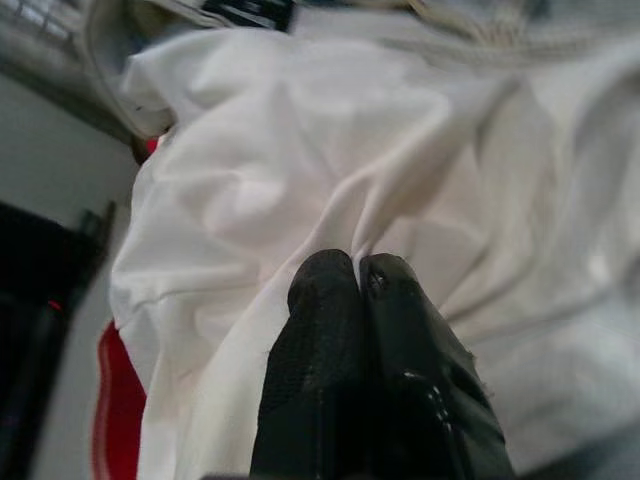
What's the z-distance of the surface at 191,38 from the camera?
~152 millimetres.
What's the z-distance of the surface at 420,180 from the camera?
~107 millimetres.
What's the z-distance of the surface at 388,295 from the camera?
~74 millimetres.
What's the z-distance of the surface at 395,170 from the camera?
~105 millimetres.
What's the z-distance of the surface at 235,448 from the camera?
~85 millimetres.
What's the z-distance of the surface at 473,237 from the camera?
~108 millimetres.
